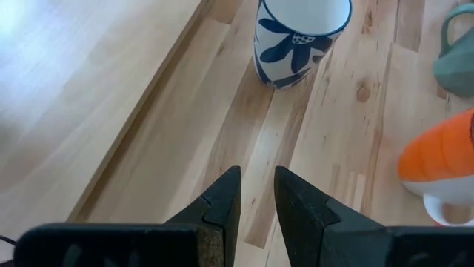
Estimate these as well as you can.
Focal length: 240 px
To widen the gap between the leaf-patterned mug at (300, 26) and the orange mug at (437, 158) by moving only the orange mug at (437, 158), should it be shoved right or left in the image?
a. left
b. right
b. right
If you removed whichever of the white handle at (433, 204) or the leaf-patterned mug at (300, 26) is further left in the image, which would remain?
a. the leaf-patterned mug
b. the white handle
b. the white handle
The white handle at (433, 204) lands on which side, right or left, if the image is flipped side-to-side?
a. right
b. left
b. left
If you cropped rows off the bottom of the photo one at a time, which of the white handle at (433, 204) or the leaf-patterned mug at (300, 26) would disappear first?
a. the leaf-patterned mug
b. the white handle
b. the white handle
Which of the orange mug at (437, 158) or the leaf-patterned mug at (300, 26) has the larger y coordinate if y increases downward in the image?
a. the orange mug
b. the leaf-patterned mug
a. the orange mug
